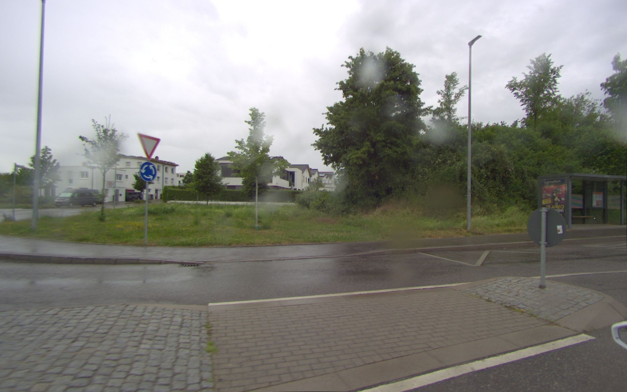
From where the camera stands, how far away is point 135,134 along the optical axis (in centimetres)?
956

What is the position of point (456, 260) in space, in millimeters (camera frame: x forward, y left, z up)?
(8297, -3630, -1530)

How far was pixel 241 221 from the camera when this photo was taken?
17.0 metres

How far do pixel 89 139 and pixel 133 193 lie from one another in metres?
52.9

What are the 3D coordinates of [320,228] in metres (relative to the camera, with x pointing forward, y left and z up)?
(15.17, -0.24, -1.35)

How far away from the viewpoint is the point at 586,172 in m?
18.1

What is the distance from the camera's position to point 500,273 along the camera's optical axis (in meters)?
6.72

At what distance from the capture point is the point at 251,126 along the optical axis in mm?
14301

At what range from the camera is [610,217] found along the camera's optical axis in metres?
17.8

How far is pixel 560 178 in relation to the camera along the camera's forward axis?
1540 cm

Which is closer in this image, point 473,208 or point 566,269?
point 566,269

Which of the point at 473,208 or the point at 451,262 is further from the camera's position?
the point at 473,208

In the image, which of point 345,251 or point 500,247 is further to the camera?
point 500,247

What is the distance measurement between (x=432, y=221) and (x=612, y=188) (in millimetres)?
14066

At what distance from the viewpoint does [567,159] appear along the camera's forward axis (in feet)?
64.1

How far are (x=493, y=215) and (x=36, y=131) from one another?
19553 millimetres

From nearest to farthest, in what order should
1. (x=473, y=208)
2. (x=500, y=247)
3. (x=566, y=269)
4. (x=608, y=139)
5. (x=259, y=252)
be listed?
(x=566, y=269), (x=259, y=252), (x=500, y=247), (x=473, y=208), (x=608, y=139)

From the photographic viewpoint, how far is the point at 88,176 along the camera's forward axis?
55.9m

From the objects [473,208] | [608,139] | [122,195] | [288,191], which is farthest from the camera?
[122,195]

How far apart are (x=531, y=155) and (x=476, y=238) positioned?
10936 millimetres

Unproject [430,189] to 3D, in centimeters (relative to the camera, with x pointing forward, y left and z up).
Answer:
(1884, -673, 48)

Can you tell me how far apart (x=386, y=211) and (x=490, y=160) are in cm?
696

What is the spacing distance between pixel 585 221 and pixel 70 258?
2287 cm
